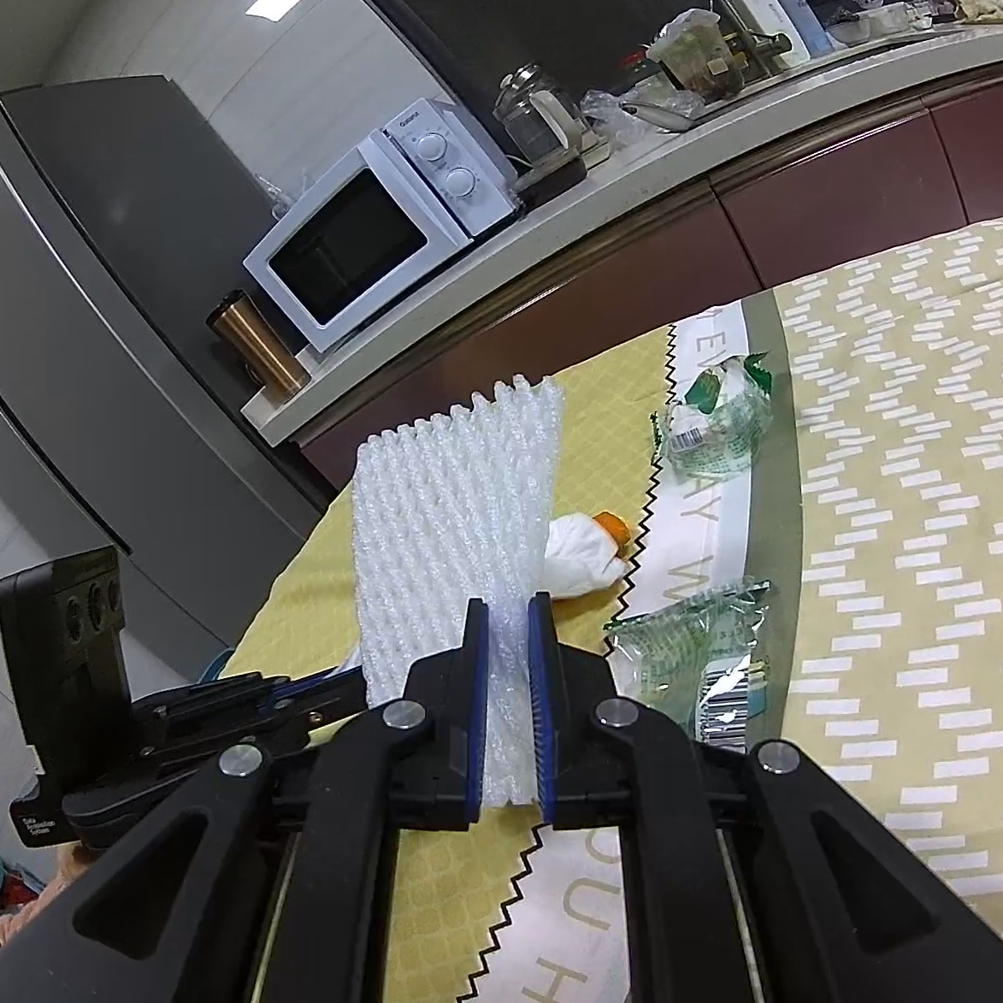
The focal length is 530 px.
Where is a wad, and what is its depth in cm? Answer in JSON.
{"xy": [577, 552], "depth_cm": 20.7}
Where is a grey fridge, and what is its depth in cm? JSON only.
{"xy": [73, 321], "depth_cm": 60.6}
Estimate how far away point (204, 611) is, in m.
1.027
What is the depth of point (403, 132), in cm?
67.2
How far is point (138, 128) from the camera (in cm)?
73.0
